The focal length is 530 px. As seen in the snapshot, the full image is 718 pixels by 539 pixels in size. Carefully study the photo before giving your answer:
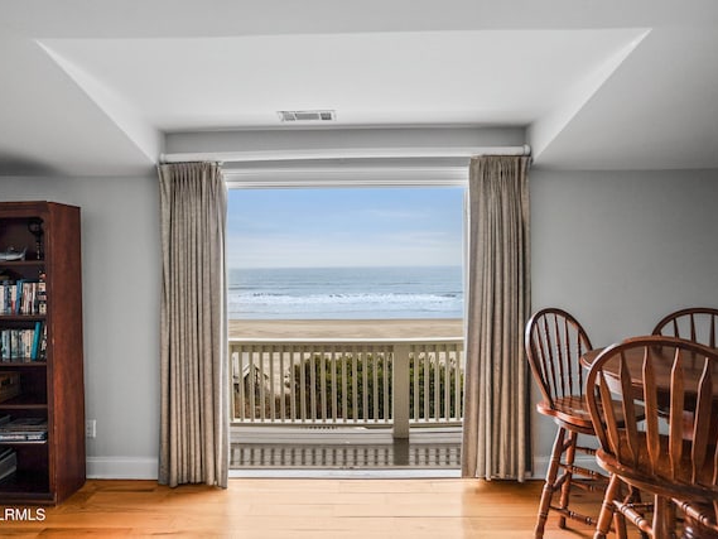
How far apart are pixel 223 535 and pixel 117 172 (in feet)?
7.25

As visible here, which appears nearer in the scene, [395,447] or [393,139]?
[393,139]

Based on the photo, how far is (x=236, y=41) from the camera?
212cm

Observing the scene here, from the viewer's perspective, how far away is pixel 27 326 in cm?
329

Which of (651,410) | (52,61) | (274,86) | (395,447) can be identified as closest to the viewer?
(651,410)

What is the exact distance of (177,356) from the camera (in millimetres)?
3238

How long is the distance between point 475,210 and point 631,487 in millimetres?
1713

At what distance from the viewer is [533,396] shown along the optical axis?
331 centimetres

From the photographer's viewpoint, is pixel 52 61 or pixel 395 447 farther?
pixel 395 447

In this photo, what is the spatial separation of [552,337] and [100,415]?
9.59 ft

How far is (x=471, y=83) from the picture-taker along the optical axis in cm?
259

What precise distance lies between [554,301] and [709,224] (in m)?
1.08

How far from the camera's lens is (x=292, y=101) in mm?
2777

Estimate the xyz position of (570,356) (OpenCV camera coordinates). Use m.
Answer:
(1.29, 0.53, 3.25)

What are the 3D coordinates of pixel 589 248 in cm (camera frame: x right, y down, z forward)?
(146, -14, 336)

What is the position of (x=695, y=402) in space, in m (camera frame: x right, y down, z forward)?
(1.16, 0.46, 1.85)

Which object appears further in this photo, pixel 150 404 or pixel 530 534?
pixel 150 404

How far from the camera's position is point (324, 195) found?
8702 mm

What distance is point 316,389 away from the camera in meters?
4.46

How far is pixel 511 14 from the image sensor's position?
1.77m

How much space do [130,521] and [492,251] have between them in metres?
2.56

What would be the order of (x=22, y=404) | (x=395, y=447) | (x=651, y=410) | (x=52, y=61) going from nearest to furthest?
(x=651, y=410) → (x=52, y=61) → (x=22, y=404) → (x=395, y=447)

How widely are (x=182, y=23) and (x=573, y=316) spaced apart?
2.74m
